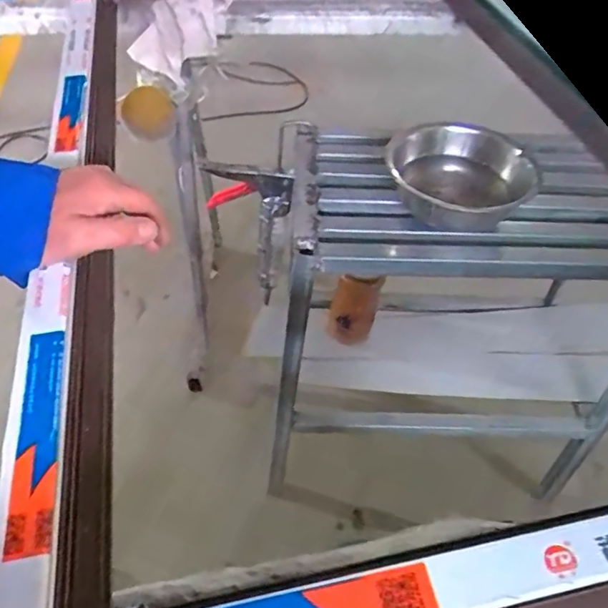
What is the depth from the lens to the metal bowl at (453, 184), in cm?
77.7
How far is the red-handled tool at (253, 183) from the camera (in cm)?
100.1
